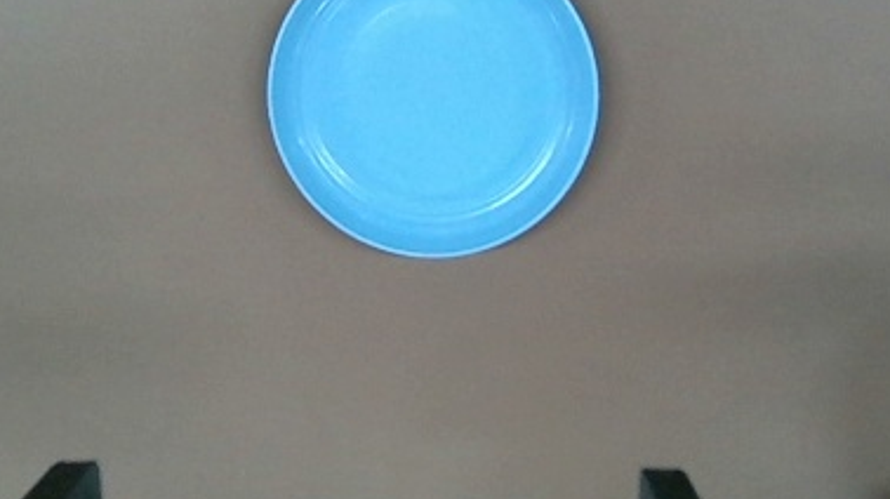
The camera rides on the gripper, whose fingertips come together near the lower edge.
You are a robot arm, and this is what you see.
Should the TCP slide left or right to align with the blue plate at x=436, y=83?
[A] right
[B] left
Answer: [A]
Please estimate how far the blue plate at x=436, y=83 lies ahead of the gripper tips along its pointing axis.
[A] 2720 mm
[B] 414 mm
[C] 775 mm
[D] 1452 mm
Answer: [B]
